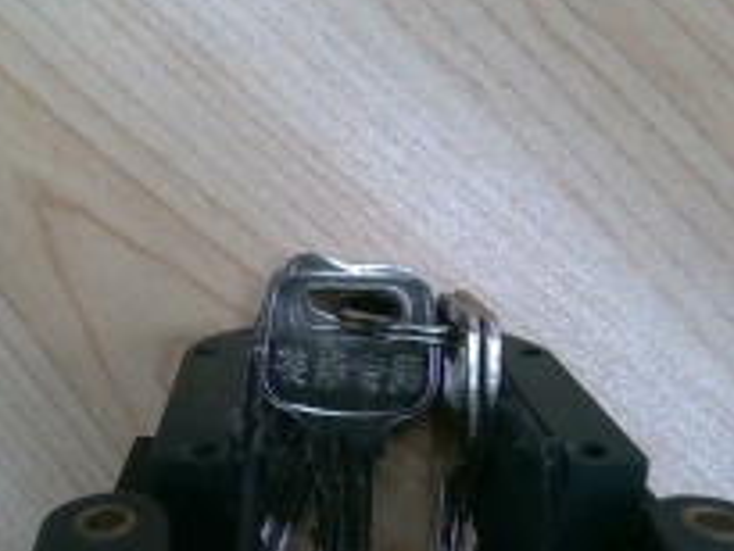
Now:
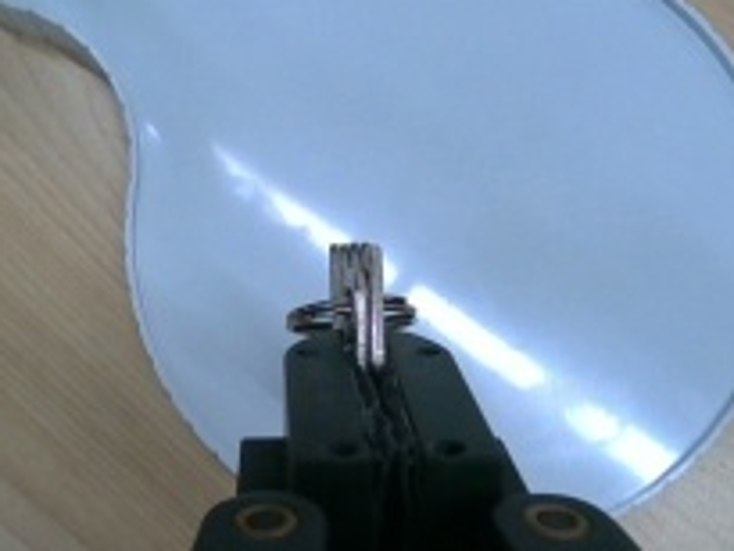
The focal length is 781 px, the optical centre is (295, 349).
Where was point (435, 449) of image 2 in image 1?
on the gripper
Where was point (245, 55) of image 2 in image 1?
out of view
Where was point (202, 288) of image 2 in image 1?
out of view
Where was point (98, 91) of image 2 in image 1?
out of view
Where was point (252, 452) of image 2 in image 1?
on the gripper
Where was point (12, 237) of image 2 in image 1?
out of view
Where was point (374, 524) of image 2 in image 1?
on the gripper
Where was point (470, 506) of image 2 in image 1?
on the gripper
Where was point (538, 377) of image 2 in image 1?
out of view
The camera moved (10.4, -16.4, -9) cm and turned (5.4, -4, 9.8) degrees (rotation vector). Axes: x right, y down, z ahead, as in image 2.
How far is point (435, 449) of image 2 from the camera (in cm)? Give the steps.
Match in image 1: it moves with the camera, so can't triangulate
Estimated depth: about 8.1 cm
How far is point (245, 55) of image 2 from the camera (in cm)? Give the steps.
Match in image 1: out of view, so can't triangulate
Estimated depth: about 21.3 cm
